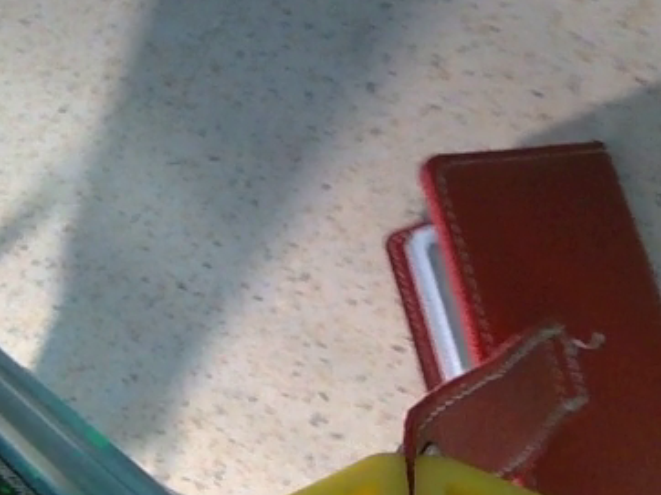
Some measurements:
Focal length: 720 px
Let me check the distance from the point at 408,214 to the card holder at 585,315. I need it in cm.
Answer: Approx. 8.8 cm
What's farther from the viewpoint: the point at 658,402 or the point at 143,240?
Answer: The point at 143,240
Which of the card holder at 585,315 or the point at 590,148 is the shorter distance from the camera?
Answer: The card holder at 585,315
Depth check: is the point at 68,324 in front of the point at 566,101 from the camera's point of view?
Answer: No
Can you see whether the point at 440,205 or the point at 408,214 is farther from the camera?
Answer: The point at 408,214
